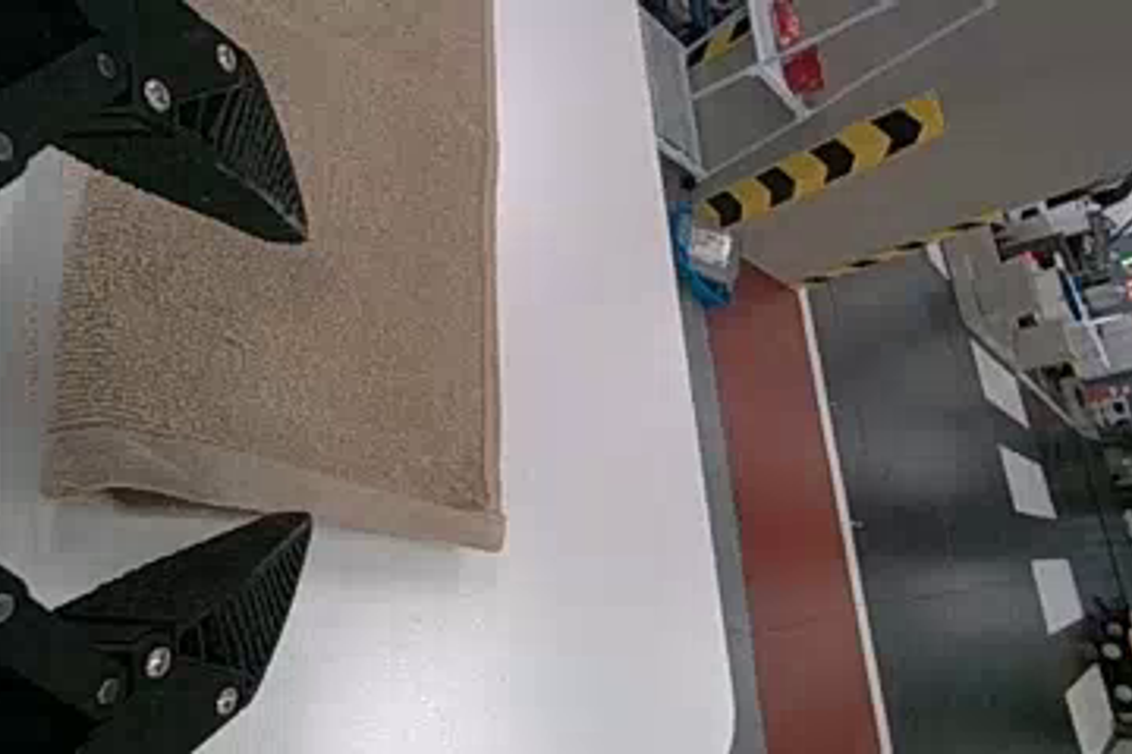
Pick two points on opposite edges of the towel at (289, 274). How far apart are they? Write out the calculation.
Real size ≈ 17.4 cm
Opposite edges: (64, 274), (492, 274)
Size in the image = 492 − 64 = 428 px
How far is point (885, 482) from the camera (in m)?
3.42
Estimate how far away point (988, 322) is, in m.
6.26
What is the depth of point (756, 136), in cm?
224.8
